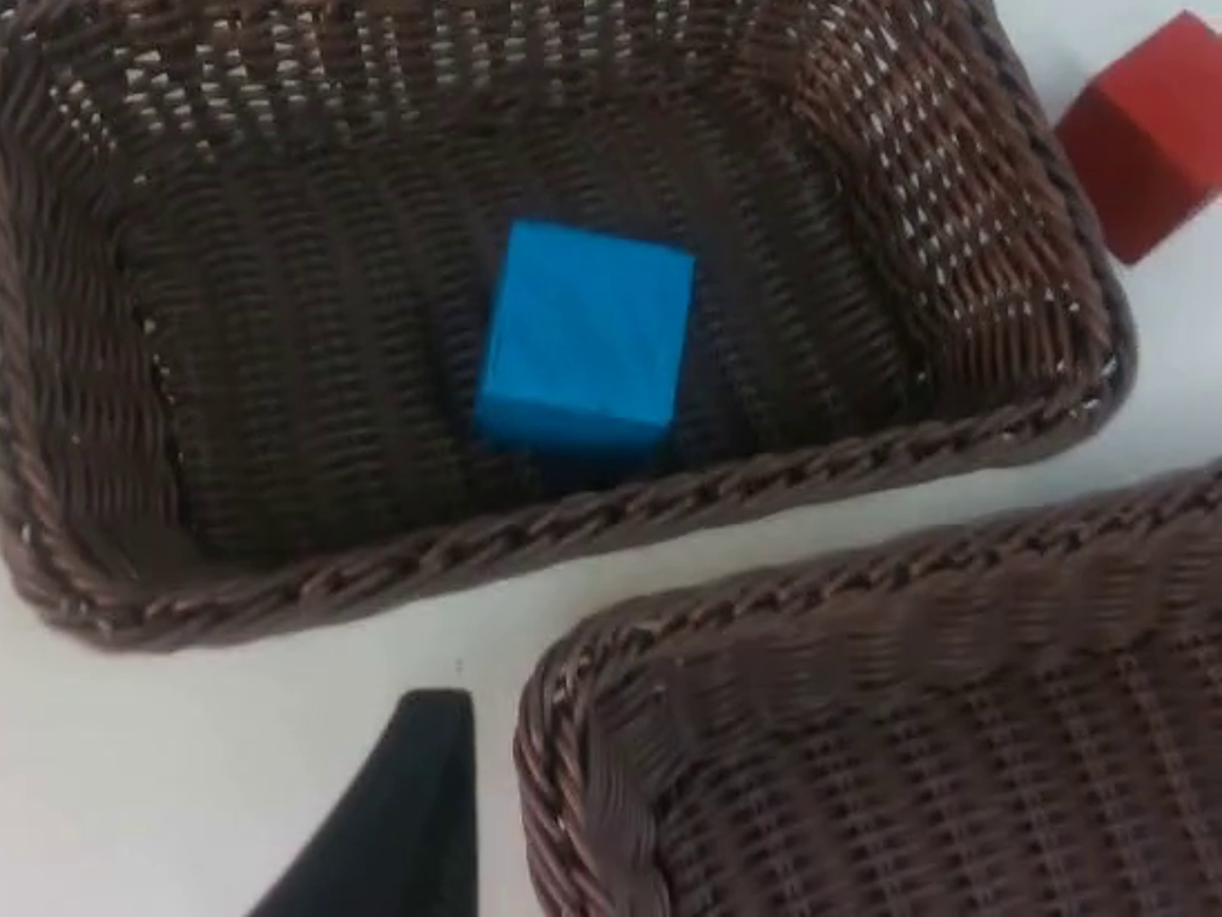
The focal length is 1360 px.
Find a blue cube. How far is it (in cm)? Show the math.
Position in the image: (585, 338)
Edge pixels: (567, 450), (606, 237)
Size in pixels = √((606 − 567)² + (450 − 237)²) = 217 px
Real size ≈ 5.7 cm
Depth = focal length × real size / size in pixels = 1360 × 5.7 / 217 = 35.7 cm
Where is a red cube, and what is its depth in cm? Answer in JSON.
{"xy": [1147, 157], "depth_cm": 41.7}
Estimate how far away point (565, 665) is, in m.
0.319
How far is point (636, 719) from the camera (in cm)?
34.0
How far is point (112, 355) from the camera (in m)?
0.375
